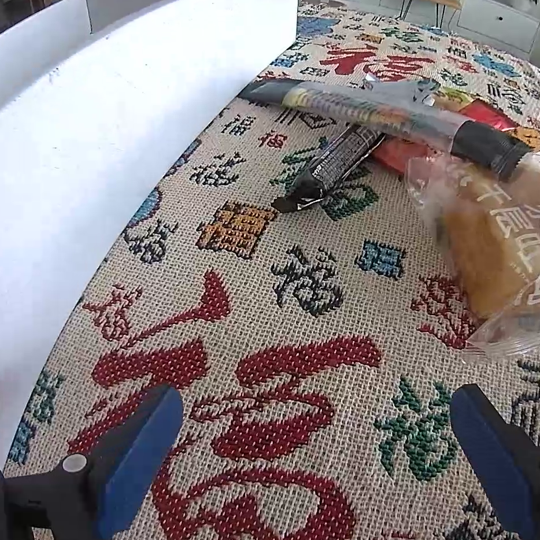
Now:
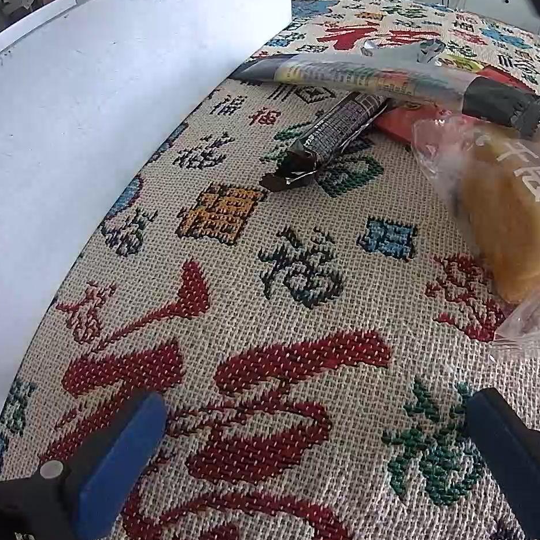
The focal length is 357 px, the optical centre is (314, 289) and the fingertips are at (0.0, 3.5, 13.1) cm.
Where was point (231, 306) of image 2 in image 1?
[249, 312]
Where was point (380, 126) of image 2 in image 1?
[377, 157]
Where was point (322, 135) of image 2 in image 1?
[328, 166]
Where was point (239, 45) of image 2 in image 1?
[247, 65]
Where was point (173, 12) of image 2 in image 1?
[195, 35]
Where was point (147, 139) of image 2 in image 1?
[166, 154]
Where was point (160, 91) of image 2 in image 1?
[178, 109]
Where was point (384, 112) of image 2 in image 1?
[381, 144]
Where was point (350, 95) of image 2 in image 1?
[351, 127]
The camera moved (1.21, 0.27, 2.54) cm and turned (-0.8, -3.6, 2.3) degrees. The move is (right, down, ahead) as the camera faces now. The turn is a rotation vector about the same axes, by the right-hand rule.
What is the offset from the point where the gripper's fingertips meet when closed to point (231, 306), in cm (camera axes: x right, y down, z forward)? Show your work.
Match in image 1: (249, 312)
Lens distortion: small
Corrected for the turn = (249, 312) rotated by (0.8, 3.6, -2.3) degrees = (273, 309)
Parallax in x = 273 - 231 = 42 px
Pixels from centre = 273 - 314 = -41 px
Depth = (focal length · move right - pixels from centre · move ahead) / parallax = (357 · 1.21 - (-41) · 2.54) / 42 = (431.97 - (-104.14)) / 42 = 536.11 / 42 = 12.8 cm
Right of the camera = (x - centre x) · depth / focal length = (231 - 314) · 12.8 / 357 = -3.0 cm
Down from the camera = (y - centre y) · depth / focal length = (306 - 289) · 12.8 / 357 = 0.6 cm
Offset = (right, down, depth) - fingertips = (-3.0, 0.6, 12.8) - (0.0, 3.5, 13.1) = (-3.0, -2.9, -0.3) cm
Between the fingers? no
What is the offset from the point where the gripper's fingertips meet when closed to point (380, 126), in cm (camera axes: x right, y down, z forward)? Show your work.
Match in image 1: (377, 157)
Lens distortion: too large to triangulate
Depth ≈ 17.7 cm
Right of the camera ≈ 3.6 cm
Down from the camera ≈ -8.8 cm
Offset = (right, down, depth) - fingertips = (3.6, -8.8, 17.7) - (0.0, 3.5, 13.1) = (3.6, -12.3, 4.6) cm
Between the fingers? no
